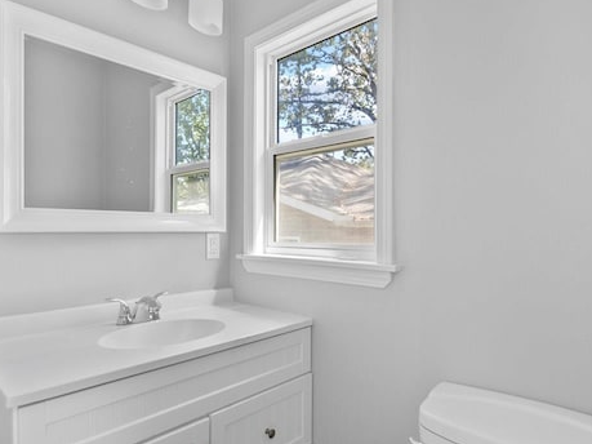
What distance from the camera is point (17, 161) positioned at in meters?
1.16

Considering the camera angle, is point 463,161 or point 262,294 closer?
point 463,161

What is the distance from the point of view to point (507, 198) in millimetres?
1070

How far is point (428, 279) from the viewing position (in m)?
1.21

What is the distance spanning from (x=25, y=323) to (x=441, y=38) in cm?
157

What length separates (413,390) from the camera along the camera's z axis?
4.03ft

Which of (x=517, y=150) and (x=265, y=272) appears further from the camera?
(x=265, y=272)

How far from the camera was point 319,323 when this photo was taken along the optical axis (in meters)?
1.48

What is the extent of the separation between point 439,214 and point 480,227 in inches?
4.8

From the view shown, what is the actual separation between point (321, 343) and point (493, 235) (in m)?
0.72

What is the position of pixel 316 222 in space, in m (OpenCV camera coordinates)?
(0.08, 0.01, 1.59)

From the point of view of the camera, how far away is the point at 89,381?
85 cm

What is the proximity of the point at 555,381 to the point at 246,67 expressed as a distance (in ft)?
5.30

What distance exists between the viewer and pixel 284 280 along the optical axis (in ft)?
5.27

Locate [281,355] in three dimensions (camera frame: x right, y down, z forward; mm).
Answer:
(-54, 481, 1357)

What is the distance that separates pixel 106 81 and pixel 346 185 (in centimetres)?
97

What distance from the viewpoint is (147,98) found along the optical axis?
1519 millimetres

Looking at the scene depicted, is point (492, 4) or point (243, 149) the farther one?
point (243, 149)

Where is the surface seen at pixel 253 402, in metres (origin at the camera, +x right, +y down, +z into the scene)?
(-0.14, 0.59, 1.22)

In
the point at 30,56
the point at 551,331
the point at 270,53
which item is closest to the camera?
the point at 551,331

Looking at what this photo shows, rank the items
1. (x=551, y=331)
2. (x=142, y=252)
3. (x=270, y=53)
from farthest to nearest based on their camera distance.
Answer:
(x=270, y=53) > (x=142, y=252) > (x=551, y=331)

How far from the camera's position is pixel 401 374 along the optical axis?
4.12 ft

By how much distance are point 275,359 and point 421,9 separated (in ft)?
4.04
